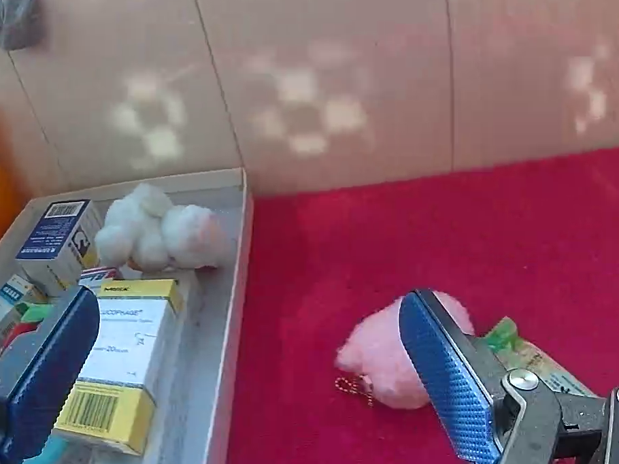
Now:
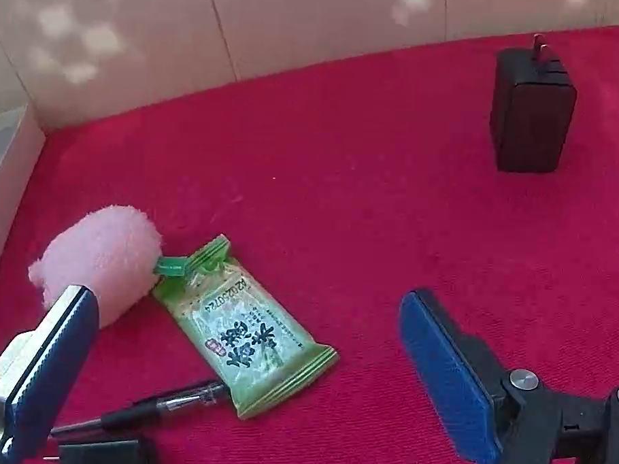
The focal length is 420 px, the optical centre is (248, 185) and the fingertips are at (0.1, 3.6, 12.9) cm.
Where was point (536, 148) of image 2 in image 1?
out of view
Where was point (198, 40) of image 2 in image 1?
[430, 129]
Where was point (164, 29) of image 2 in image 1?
[402, 114]
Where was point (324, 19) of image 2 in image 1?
[530, 123]
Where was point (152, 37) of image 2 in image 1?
[389, 120]
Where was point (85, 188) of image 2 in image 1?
[320, 265]
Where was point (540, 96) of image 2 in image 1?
out of view
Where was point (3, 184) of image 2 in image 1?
[245, 255]
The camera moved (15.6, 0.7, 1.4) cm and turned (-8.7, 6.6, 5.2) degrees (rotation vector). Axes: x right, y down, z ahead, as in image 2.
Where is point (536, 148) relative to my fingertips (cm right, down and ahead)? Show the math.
Match in image 1: out of view, so can't triangulate
Depth by eye ~ 19.8 cm
Right of the camera ~ 16.4 cm
Down from the camera ~ -2.1 cm
From the fingertips = (right, down, depth) - fingertips = (16.4, -2.1, 19.8) - (0.1, 3.6, 12.9) = (16.3, -5.7, 6.9) cm
Between the fingers? no
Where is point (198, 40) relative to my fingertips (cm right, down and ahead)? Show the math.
Match in image 1: (430, 129)
Lens distortion: too large to triangulate
Depth by eye ~ 33.4 cm
Right of the camera ~ -4.2 cm
Down from the camera ~ -12.1 cm
From the fingertips = (right, down, depth) - fingertips = (-4.2, -12.1, 33.4) - (0.1, 3.6, 12.9) = (-4.3, -15.7, 20.5) cm
Between the fingers? no
